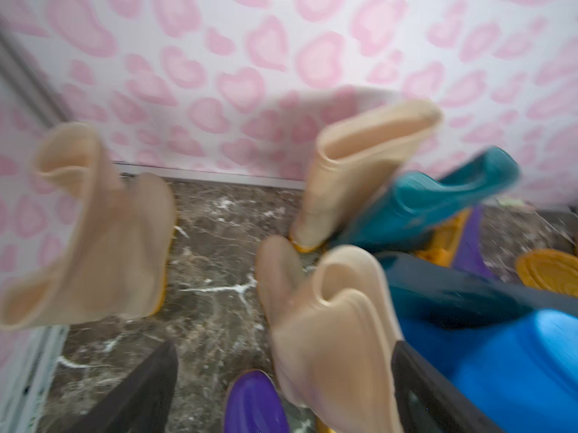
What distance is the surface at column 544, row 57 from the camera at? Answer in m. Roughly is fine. 0.34 meters
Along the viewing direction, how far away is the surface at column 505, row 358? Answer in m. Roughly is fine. 0.20 meters
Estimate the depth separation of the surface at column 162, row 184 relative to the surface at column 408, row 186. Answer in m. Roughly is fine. 0.22 meters
